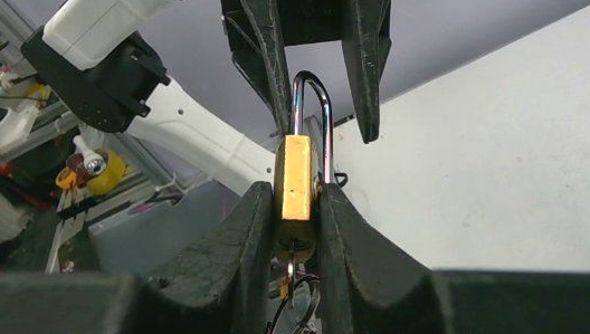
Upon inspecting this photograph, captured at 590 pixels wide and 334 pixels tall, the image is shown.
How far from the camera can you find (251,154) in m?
0.57

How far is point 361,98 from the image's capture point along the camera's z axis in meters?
0.19

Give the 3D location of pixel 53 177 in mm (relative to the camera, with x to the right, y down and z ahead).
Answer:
(-742, 30, 1502)

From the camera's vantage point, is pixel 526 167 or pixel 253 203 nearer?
pixel 253 203

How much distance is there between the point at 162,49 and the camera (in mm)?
744

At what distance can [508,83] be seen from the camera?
73.8 cm

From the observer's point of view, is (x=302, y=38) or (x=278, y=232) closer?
(x=278, y=232)

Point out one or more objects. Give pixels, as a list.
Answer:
- key ring (286,316)
- steel shackle (327,132)

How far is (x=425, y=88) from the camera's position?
2.672 ft

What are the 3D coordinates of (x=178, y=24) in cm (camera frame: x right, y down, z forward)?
(-17.6, -21.5, 71.9)

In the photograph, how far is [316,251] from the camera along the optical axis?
0.13 m

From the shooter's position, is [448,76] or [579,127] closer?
[579,127]

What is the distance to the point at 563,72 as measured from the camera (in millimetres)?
705

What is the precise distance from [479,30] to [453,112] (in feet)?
0.58

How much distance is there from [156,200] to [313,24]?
71.3 centimetres

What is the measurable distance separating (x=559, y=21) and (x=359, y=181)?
42.6 cm

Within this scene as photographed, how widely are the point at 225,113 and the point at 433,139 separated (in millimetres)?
353

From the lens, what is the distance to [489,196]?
635 millimetres
